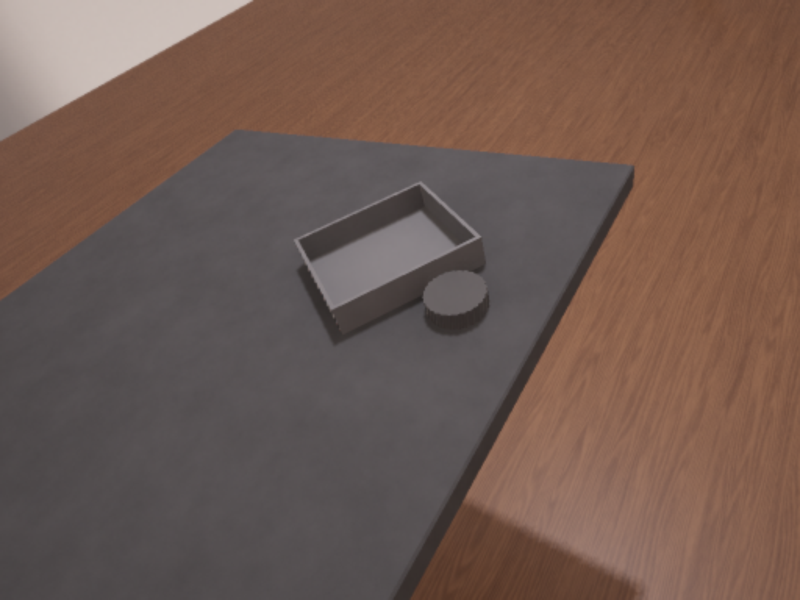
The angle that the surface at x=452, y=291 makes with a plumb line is 90 deg.
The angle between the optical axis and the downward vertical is 48 deg.
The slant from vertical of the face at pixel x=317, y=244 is 1 deg.
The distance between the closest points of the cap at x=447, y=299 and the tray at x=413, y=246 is 5 millimeters.
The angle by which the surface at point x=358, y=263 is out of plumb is 90 deg.
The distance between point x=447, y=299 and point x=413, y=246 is 112 millimeters.
